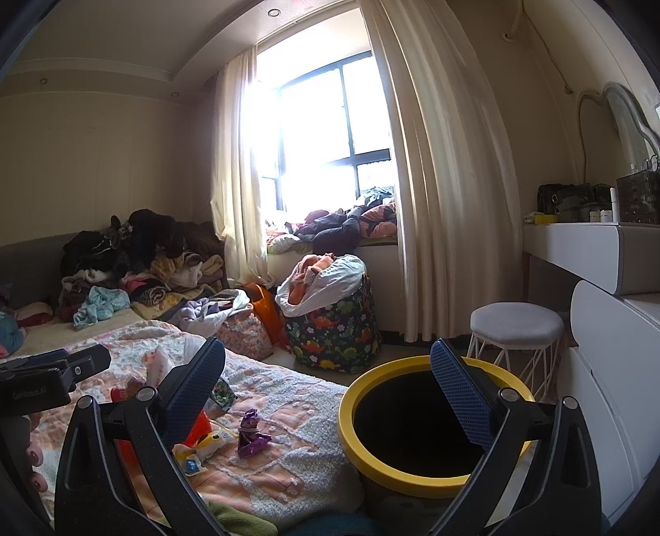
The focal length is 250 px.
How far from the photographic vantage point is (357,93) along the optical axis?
6.774 ft

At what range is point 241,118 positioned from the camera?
1.683 meters

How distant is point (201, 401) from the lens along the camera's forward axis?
0.277ft

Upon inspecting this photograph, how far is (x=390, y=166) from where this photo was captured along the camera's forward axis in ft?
6.842

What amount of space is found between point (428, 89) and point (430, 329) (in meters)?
1.360

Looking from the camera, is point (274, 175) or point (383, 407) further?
point (274, 175)

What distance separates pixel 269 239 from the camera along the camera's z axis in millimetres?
1964

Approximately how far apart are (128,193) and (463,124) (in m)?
2.793

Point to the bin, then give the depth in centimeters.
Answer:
(425, 421), 37.3 centimeters

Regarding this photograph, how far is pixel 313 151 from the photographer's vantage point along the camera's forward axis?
7.984 ft

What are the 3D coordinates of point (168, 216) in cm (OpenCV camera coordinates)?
(-122.3, -41.2, 162.1)

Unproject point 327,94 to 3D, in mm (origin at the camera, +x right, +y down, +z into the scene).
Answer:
(-12, -1889, 2235)

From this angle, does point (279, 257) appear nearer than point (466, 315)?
No

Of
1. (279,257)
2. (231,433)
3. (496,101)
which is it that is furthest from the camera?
(279,257)

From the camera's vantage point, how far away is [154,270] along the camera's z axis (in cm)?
148.5

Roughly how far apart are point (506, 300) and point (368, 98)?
2123 mm

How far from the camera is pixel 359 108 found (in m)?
2.091

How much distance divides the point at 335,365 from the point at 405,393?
0.957 metres
